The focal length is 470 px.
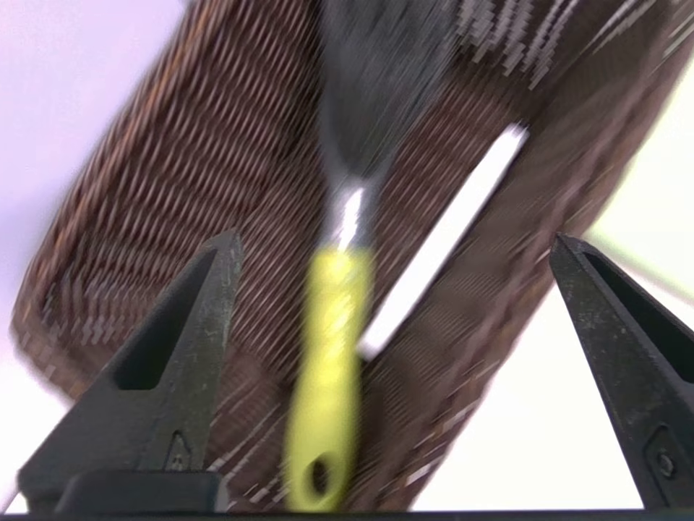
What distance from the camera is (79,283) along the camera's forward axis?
23.6 cm

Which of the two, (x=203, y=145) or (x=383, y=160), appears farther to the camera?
(x=203, y=145)

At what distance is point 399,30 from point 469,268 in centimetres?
11.3

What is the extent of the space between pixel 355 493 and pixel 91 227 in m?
0.172

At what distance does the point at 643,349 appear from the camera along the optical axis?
86 millimetres

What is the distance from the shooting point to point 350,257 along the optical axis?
223mm

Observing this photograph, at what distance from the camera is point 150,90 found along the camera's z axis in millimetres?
218

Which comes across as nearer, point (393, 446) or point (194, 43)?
point (393, 446)

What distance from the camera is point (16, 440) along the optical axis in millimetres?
314

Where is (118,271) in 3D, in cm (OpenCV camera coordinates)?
(-12.2, 0.6, 25.1)

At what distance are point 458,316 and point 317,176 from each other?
0.467 feet

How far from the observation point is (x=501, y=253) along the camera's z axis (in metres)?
0.199

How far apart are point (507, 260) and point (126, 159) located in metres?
0.179

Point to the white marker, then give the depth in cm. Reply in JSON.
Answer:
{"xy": [446, 238], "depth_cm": 27.7}

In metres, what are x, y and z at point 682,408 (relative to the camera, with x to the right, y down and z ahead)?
(0.055, 0.024, 0.074)

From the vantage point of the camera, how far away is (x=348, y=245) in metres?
0.225

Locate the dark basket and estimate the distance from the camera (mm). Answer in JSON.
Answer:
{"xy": [186, 167], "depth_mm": 250}

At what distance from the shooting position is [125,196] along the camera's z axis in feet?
0.758

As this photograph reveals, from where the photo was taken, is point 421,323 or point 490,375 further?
point 421,323
